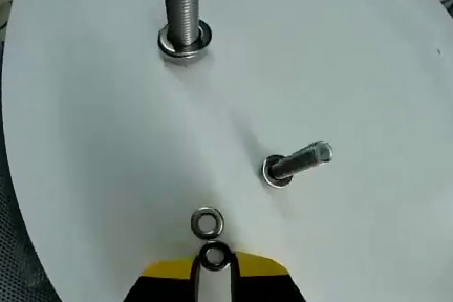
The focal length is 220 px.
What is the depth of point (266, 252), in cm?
12.3
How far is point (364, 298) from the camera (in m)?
0.114
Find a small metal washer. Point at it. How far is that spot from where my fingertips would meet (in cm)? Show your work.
Where the fingertips would meet: at (223, 247), depth ≈ 12.8 cm
Small metal washer: at (203, 211), depth ≈ 12.7 cm
Ahead = object depth - fingertip depth = 12.7 - 12.8 = -0.1 cm
Right of the fingertips ≈ -1.2 cm
Down from the fingertips ≈ -2.4 cm
Total distance = √(ahead² + right² + down²) = √((-0.1)² + (-1.2)² + (-2.4)²) = 2.7 cm
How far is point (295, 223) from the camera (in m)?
0.127
